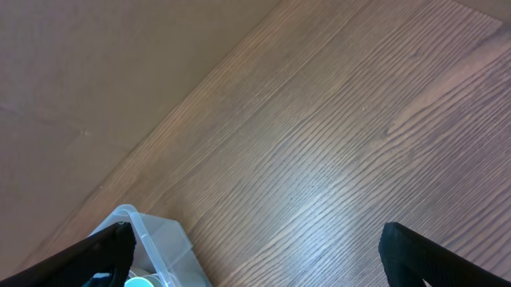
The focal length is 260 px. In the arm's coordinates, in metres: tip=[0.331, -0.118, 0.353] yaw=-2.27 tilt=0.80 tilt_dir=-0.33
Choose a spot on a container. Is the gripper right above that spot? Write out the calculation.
Container: at (164, 256)
Where the gripper would land: (332, 228)
Error right in the image ≈ -0.237 m
Error up in the image ≈ -0.041 m
Image right, in the arm's axes = (cos(yaw), sin(yaw)) = (cos(-2.27), sin(-2.27)) = (-0.644, -0.765)
Image up, in the arm's axes = (-sin(yaw), cos(yaw)) = (0.765, -0.644)
Move = error right * image right + error up * image up = -0.237 * (-0.644, -0.765) + (-0.041) * (0.765, -0.644) = (0.121, 0.208) m
New position = tip + move = (0.331, -0.118) + (0.121, 0.208) = (0.452, 0.090) m
Length of the move = sqrt(0.121^2 + 0.208^2) = 0.241 m
Lined up (within 0.02 m)? 0.241 >= 0.02, so no
